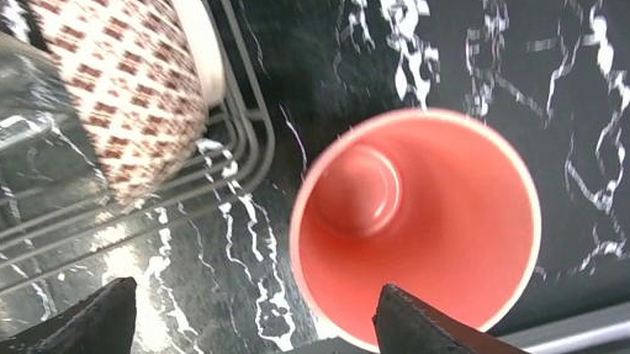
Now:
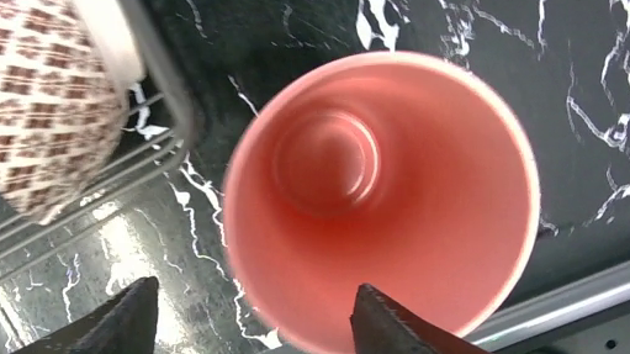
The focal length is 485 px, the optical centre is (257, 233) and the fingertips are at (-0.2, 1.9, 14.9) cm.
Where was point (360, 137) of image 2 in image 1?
[386, 173]
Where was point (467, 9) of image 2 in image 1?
[490, 76]
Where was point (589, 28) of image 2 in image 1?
[590, 107]
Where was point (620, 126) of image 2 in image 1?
[608, 191]
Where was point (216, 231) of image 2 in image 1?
[250, 239]
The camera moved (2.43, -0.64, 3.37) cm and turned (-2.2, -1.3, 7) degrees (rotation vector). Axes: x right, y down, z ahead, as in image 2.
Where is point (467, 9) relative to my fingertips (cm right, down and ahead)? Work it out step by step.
Match in image 1: (490, 76)
Lens distortion: small
With the camera's turn undone = (490, 76) rotated by (2.2, 1.3, -7) degrees = (485, 25)
Parallax in x = 485 − 467 = 18 px
Pixels from centre = 485 − 257 = 228 px
Depth = (focal length × move right − pixels from centre × move ahead) / parallax = (485 × 2.43 − 228 × 3.37) / 18 = (1178.55 − 768.36) / 18 = 410.19 / 18 = 22.8 cm
Right of the camera ≈ 10.1 cm
Down from the camera ≈ -10.7 cm
Offset = (right, down, depth) − fingertips = (10.1, -10.7, 22.8) − (-0.2, 1.9, 14.9) = (10.3, -12.6, 7.9) cm
Between the fingers? no
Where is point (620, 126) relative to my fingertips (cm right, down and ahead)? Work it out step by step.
Match in image 1: (608, 191)
Lens distortion: small
With the camera's turn undone = (608, 191) rotated by (2.2, 1.3, -7) degrees = (618, 127)
Parallax in x = 618 − 620 = -2 px, too small to triangulate
Depth by eye ≈ 24.8 cm
Right of the camera ≈ 18.9 cm
Down from the camera ≈ -5.6 cm
Offset = (right, down, depth) − fingertips = (18.9, -5.6, 24.8) − (-0.2, 1.9, 14.9) = (19.1, -7.5, 9.9) cm
Between the fingers? no
